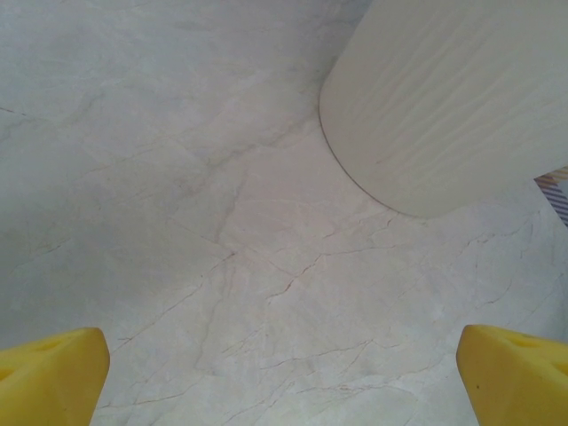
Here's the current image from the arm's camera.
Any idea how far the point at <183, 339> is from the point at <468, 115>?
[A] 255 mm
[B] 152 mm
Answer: A
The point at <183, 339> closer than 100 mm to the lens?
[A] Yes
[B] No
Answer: B
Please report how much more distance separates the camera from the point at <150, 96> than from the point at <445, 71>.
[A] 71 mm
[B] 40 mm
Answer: A
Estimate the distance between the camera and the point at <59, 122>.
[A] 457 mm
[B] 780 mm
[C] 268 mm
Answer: C
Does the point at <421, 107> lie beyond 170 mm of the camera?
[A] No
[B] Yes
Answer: B
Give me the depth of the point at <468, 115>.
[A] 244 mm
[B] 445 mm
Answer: A
